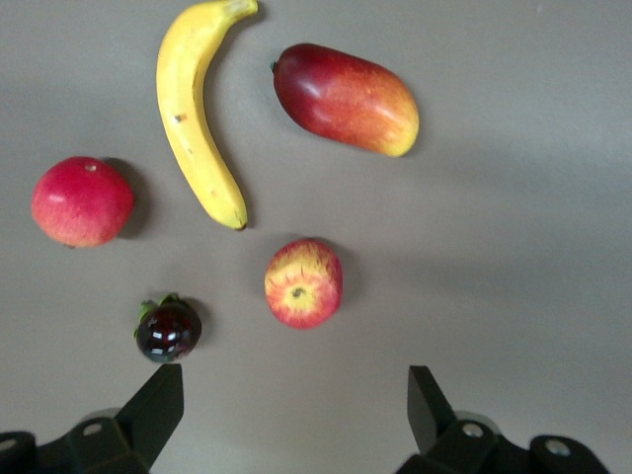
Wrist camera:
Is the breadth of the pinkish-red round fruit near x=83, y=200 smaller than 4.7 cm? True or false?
False.

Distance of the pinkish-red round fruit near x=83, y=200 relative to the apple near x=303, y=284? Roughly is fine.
~19 cm.

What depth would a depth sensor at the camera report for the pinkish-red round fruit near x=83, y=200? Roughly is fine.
~31 cm.

